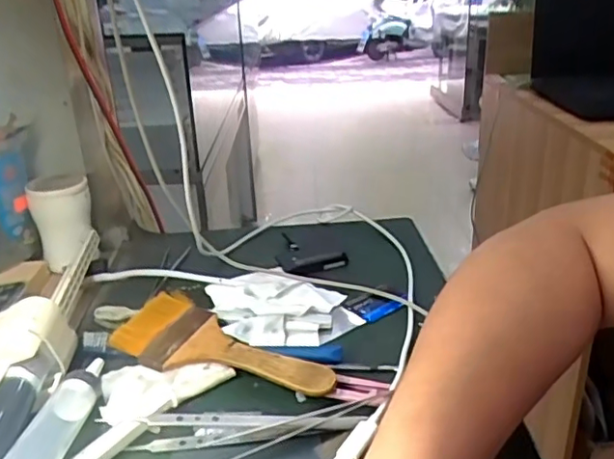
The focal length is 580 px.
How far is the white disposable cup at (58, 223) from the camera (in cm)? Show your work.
Opposite edges: (43, 177), (61, 273)
Actual size ≈ 9.1 cm
Apparent size = √((61 - 43)² + (273 - 177)²) = 98 px
Depth = focal length · actual size / apparent size = 580 · 9.1 / 98 = 53.9 cm
